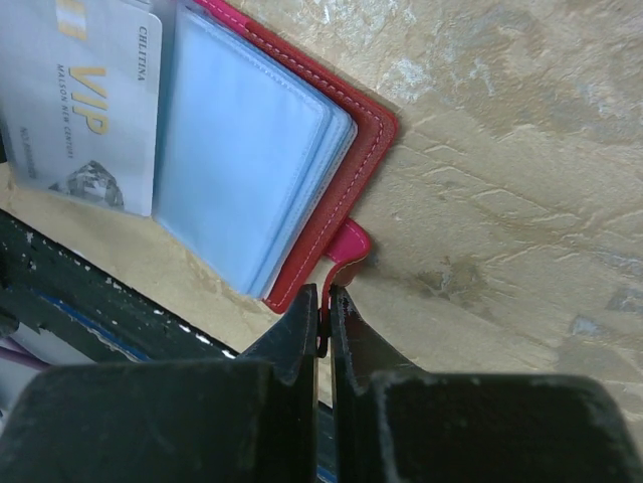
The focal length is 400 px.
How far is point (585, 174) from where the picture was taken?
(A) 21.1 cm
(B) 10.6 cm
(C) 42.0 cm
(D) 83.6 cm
B
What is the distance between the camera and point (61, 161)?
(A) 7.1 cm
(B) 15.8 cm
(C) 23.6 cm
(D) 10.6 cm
B
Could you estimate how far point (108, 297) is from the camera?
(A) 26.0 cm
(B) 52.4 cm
A
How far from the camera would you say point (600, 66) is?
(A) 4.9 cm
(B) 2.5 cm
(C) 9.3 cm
C
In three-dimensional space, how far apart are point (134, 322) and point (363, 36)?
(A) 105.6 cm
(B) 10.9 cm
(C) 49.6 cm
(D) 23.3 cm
D
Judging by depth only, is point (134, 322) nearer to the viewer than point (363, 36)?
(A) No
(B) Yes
A
